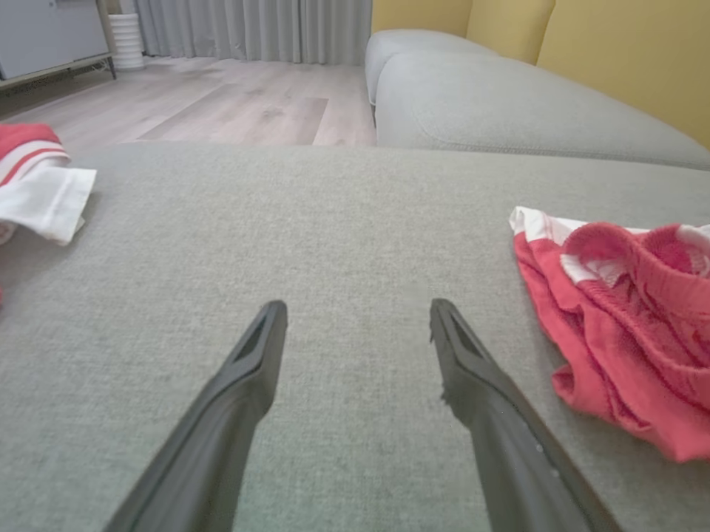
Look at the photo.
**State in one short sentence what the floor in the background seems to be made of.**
The floor seems to be made of pale wood or wood-look planks.

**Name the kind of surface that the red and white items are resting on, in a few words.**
Grey fabric upholstery

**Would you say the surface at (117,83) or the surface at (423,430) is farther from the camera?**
The surface at (117,83).

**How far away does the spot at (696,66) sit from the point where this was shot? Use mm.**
709 millimetres.

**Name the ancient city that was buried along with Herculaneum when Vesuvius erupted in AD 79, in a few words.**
Pompeii

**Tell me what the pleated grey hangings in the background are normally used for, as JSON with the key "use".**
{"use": "covering a window to block light and give privacy"}

